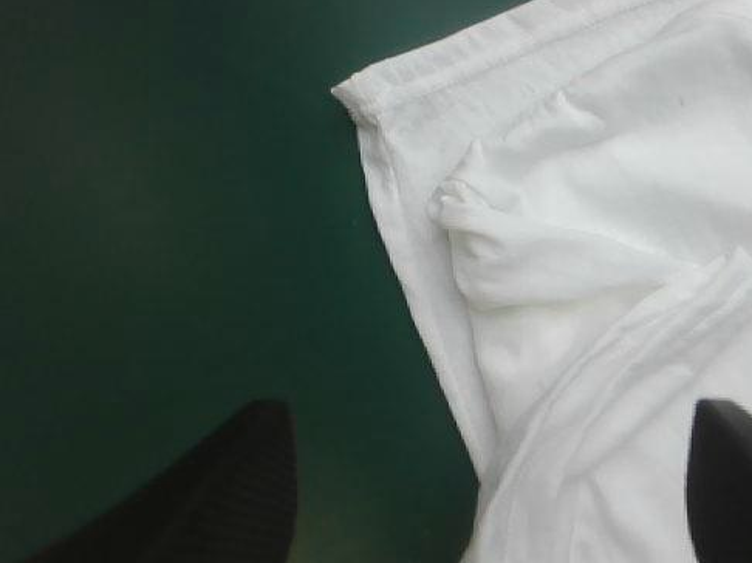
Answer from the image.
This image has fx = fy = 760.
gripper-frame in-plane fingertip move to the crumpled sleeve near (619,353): right by 50mm, then down by 69mm
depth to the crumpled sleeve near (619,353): 295mm
